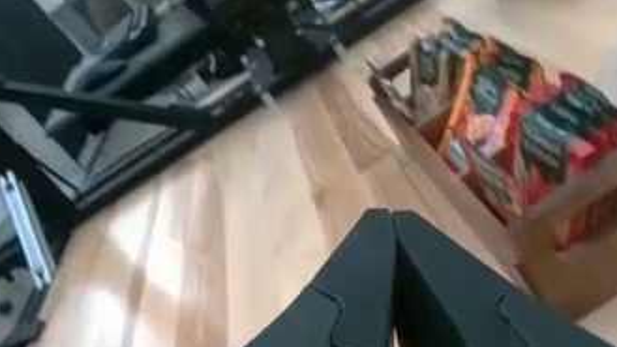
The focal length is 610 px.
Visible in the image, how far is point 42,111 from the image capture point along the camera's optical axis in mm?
732

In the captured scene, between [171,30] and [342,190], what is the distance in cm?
79.3

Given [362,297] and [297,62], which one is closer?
[362,297]

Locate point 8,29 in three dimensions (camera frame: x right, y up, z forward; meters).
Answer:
(-1.662, 0.803, 3.369)

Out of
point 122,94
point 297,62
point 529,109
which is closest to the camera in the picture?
point 529,109

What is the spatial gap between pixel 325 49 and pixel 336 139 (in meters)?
0.209

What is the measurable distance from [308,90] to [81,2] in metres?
3.033

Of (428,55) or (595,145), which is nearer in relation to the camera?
(595,145)

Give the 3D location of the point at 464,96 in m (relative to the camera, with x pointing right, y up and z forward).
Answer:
(0.100, 0.049, 0.383)

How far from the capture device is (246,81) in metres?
0.817

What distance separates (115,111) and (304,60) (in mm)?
238

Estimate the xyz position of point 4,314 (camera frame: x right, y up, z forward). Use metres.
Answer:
(-0.337, -0.155, 0.698)

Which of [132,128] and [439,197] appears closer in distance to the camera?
[439,197]

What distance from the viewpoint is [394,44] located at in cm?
67.4

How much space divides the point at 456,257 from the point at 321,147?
0.491 metres

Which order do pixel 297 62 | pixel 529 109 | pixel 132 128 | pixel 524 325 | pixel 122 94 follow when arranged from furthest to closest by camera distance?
pixel 122 94
pixel 132 128
pixel 297 62
pixel 529 109
pixel 524 325

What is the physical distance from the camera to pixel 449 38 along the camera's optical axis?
1.409ft

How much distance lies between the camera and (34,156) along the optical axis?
2.559 ft

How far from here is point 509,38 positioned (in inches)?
20.77

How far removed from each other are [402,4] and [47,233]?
52.8cm

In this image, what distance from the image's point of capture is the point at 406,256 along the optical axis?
0.288 feet

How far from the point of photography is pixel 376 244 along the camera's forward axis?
3.55 inches

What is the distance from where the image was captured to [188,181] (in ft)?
2.313
